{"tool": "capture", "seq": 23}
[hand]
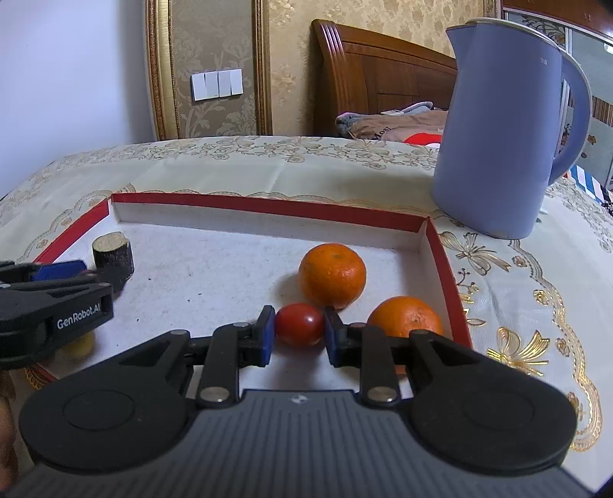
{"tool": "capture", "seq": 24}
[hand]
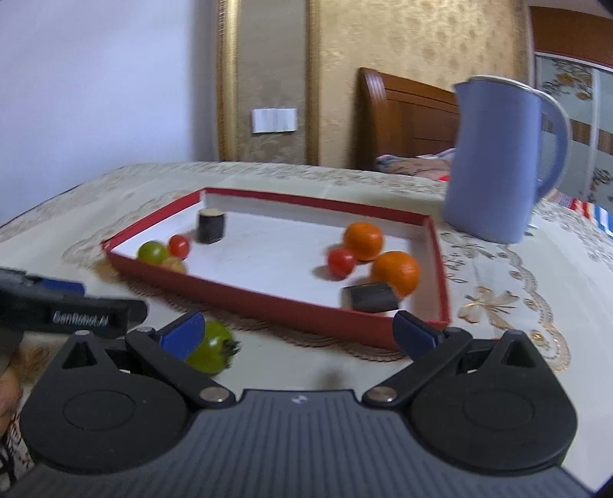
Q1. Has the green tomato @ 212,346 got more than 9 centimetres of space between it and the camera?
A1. yes

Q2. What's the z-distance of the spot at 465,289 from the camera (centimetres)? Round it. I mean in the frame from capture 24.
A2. 24 centimetres

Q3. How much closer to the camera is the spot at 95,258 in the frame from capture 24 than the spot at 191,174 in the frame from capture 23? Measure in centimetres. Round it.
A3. 9 centimetres

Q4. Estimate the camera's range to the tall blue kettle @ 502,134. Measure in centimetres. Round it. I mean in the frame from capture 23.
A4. 21 centimetres

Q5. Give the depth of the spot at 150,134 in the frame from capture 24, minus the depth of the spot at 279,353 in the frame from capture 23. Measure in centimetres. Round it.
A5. 73 centimetres

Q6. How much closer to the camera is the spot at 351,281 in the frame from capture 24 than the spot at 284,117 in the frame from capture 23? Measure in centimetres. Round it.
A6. 78 centimetres

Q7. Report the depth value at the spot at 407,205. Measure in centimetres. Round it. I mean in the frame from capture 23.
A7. 30 centimetres

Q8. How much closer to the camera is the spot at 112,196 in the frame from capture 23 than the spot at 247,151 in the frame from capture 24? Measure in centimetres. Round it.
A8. 75 centimetres

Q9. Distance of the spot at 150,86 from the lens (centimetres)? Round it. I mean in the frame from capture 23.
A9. 67 centimetres

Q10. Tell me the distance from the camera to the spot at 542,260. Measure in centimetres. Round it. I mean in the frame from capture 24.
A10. 28 centimetres

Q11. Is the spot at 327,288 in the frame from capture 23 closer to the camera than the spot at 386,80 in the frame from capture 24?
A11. yes

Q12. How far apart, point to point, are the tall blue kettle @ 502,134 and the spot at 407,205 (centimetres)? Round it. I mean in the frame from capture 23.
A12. 13 centimetres

